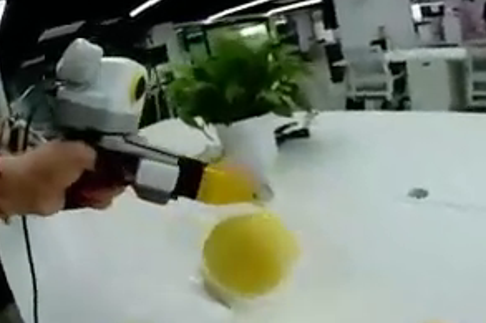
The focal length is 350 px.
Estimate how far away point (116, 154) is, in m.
0.25
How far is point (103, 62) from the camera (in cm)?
24.5
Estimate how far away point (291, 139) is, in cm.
107.1
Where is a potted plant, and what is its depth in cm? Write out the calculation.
Location: (244, 83)
Edges: (215, 128), (272, 40)
Apparent size = sqrt((272 - 215)^2 + (128 - 40)^2) = 105 px
Actual size: about 25.9 cm
Distance from the camera = focal length * actual size / apparent size = 350 * 25.9 / 105 = 86.3 cm
